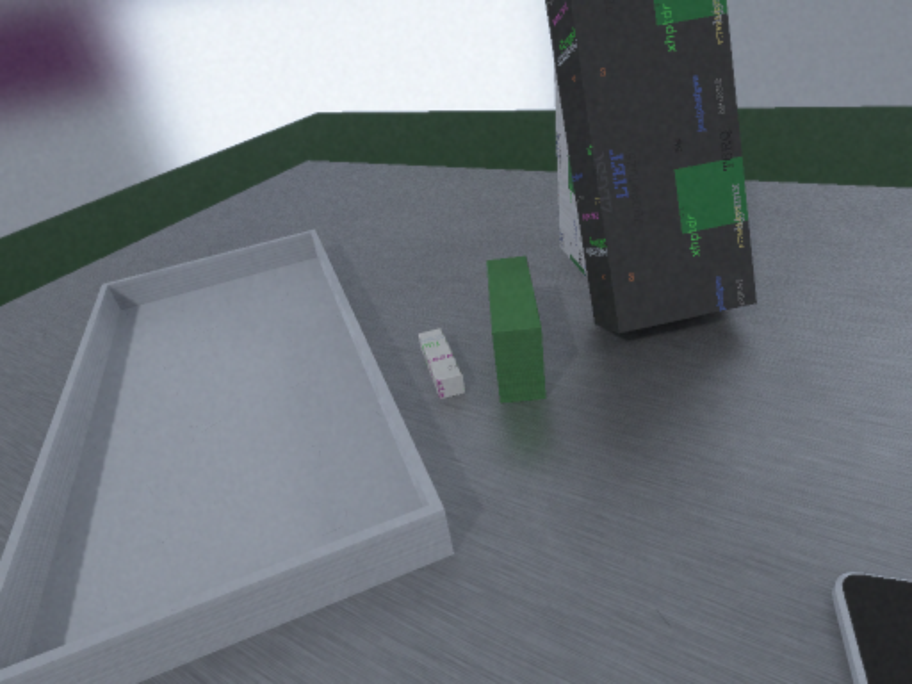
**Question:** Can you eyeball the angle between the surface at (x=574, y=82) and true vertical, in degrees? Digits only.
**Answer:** 1

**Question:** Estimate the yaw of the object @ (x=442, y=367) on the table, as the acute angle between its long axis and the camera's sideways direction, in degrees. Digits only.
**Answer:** 76

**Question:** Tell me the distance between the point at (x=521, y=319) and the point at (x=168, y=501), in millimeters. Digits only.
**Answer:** 216

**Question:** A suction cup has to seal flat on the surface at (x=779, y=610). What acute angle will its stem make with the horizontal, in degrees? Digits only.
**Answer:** 90

